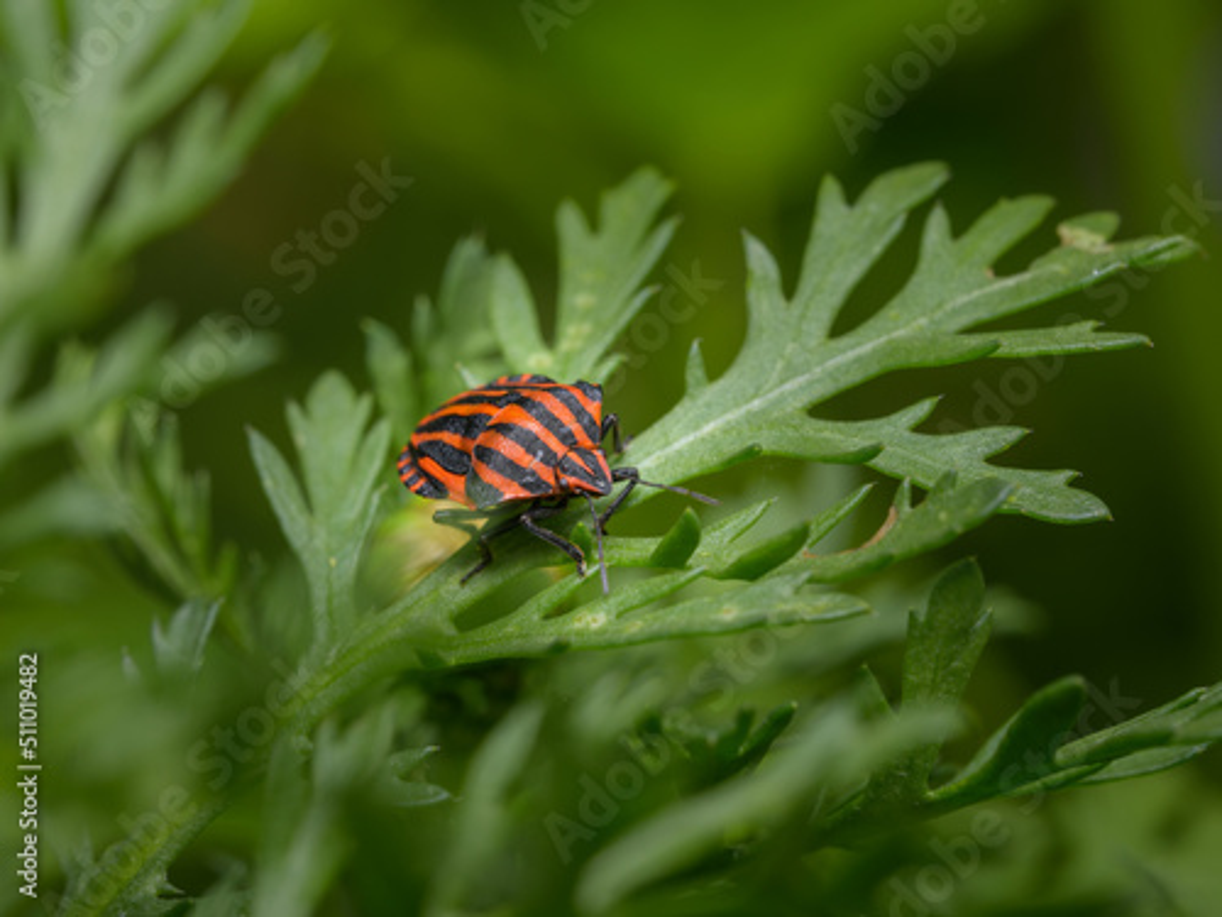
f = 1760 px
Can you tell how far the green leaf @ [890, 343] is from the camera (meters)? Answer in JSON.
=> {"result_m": 0.075}
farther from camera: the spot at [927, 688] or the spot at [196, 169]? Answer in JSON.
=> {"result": "spot at [196, 169]"}
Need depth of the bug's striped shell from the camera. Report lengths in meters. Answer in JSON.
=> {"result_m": 0.076}
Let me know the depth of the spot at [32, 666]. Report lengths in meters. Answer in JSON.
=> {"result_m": 0.075}
